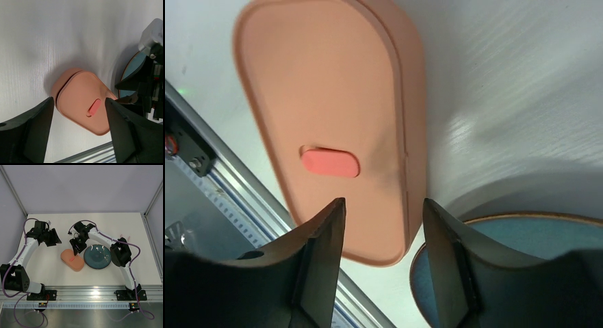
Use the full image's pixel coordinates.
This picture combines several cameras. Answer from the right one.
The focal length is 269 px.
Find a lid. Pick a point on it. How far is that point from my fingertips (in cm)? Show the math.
Where the fingertips would meet: pixel (383, 201), depth ~ 14.9 cm
Lid: pixel (328, 122), depth ~ 15.9 cm
Ahead = object depth - fingertip depth = 15.9 - 14.9 = 1.0 cm
Right of the fingertips ~ -3.3 cm
Down from the fingertips ~ -4.6 cm
Distance = sqrt(ahead**2 + right**2 + down**2) = sqrt(1.0**2 + (-3.3)**2 + (-4.6)**2) = 5.7 cm
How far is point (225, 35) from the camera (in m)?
0.23
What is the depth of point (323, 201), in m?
0.20
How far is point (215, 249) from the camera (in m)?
0.54
